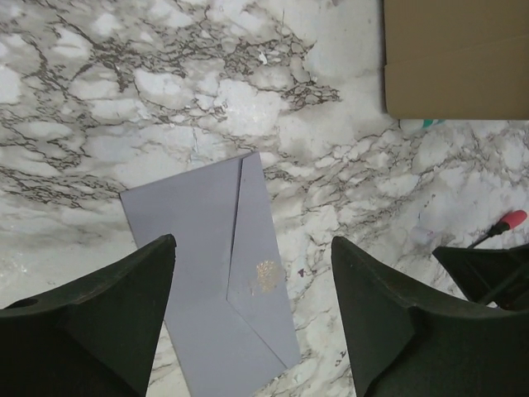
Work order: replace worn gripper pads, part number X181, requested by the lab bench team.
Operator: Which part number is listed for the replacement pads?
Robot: X181
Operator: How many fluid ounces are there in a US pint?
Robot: There are 16 US fluid ounces in a US pint.
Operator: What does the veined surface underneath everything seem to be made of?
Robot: Marble, or a marble-look material
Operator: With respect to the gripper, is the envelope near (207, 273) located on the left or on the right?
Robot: Left.
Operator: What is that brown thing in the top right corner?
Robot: It looks like a piece of cardboard, possibly part of a box.
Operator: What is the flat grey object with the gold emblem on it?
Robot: It is a grey envelope with a pointed flap.
